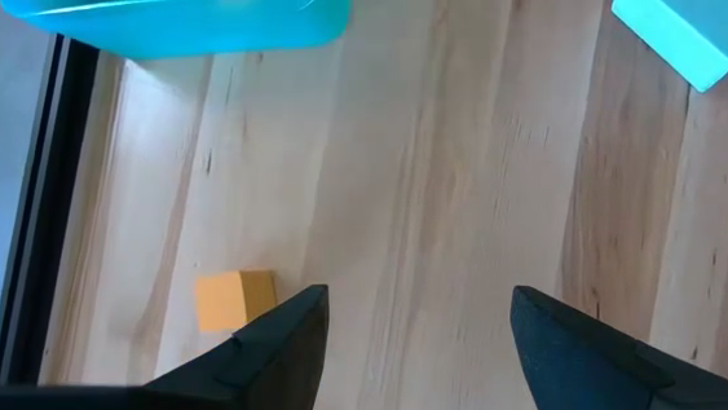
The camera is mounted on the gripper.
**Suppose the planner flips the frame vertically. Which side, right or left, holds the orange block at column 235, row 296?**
Left

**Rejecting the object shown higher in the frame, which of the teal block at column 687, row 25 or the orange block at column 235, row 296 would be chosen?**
The orange block

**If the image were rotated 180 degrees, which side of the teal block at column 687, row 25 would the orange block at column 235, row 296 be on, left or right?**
Right

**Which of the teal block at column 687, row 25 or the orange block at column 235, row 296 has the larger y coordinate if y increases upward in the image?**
The teal block

